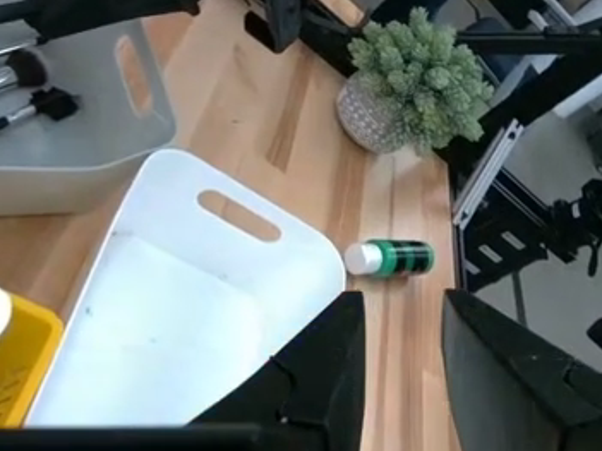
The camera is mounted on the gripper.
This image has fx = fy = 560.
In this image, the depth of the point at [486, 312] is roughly 9.1 centimeters.
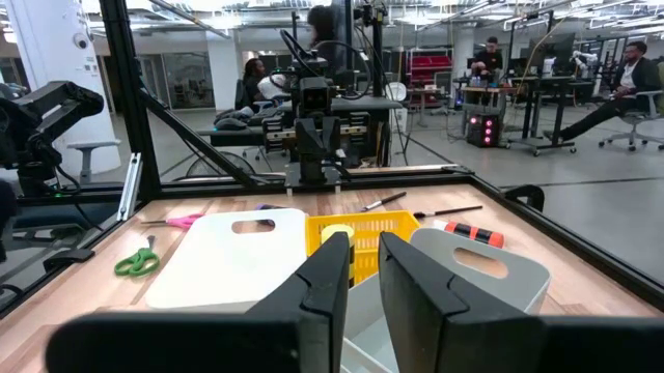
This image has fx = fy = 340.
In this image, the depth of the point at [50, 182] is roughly 74.8 centimeters.
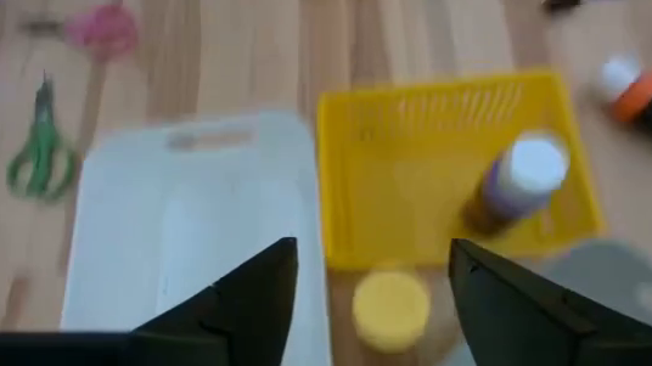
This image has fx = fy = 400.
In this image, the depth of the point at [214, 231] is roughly 29.2 centimeters.
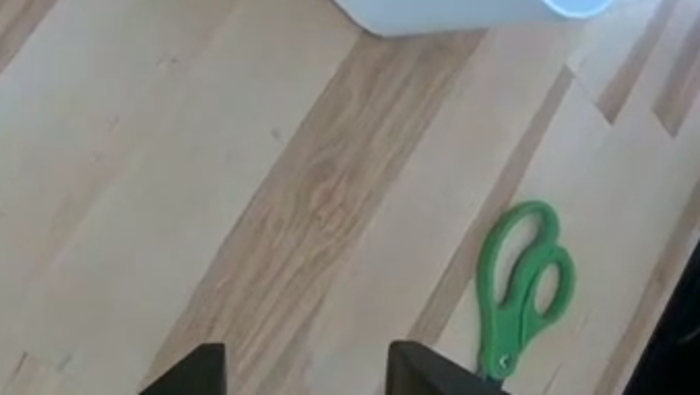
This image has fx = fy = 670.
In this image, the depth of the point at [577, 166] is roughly 33.0 centimeters.
